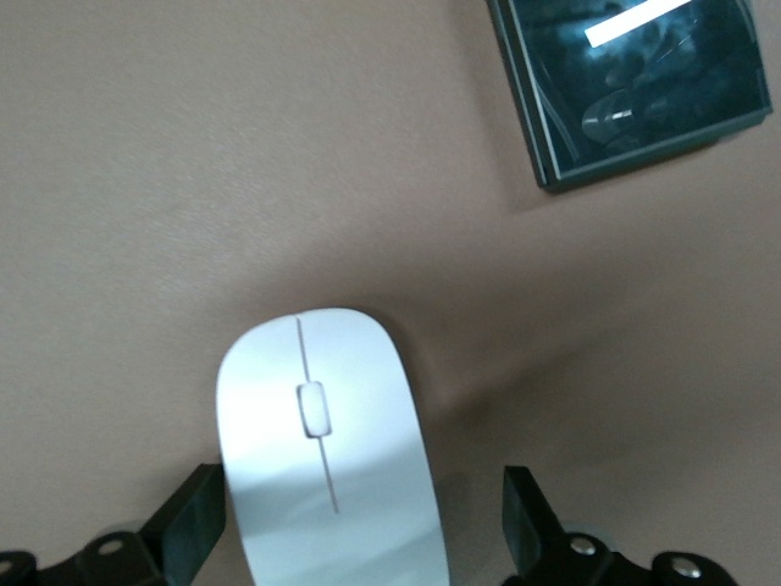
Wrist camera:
Work out how far the gripper fingertips are from the mouse. I need it in metres. 0.039 m
